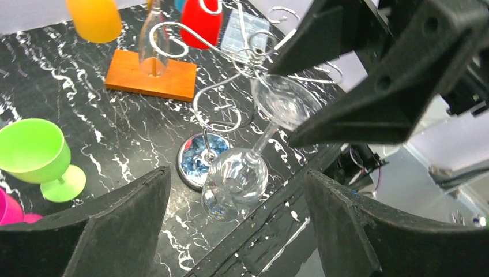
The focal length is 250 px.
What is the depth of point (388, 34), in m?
0.163
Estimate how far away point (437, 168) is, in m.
0.786
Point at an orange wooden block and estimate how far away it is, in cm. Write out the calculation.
Location: (172, 86)
Edge pixels: (109, 68), (194, 82)
Apparent size = sqrt((194 - 109)^2 + (82 - 68)^2) = 86 px
True size ≈ 21.0 cm
Depth = focal length * true size / apparent size = 250 * 21.0 / 86 = 61.0 cm
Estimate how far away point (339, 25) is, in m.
0.194
